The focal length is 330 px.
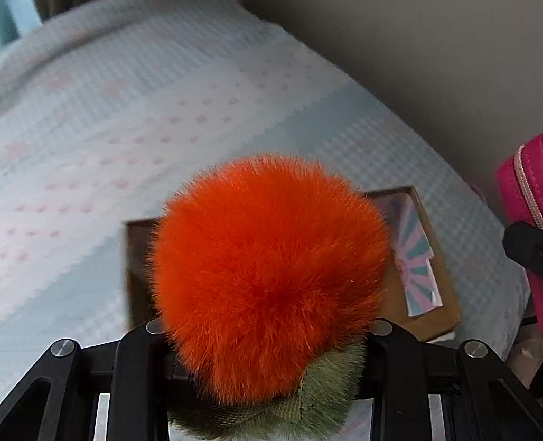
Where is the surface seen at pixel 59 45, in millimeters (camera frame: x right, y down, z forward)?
(-414, -326, 458)

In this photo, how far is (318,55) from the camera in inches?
23.04

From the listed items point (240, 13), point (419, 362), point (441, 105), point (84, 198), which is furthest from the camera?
point (240, 13)

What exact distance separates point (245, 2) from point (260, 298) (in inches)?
33.51

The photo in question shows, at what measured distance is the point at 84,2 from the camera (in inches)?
20.73

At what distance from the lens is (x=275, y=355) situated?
70 millimetres

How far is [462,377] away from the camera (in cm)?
6.4

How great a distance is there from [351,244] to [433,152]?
55.2 cm

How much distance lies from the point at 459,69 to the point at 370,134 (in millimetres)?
204

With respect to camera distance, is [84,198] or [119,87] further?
[119,87]

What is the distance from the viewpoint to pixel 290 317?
0.071m

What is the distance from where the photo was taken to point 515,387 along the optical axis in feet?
0.177

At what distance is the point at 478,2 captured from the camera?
13.28 inches

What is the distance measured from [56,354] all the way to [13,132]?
53.4 centimetres

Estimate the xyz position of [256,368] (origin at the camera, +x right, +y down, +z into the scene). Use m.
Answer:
(-0.003, 0.034, 0.069)

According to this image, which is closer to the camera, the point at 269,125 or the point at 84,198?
the point at 84,198

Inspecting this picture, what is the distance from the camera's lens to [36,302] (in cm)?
32.3

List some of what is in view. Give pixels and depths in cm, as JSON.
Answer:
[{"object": "open cardboard box", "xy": [430, 278], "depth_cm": 32.6}, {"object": "bed", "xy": [112, 115], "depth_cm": 45.0}]
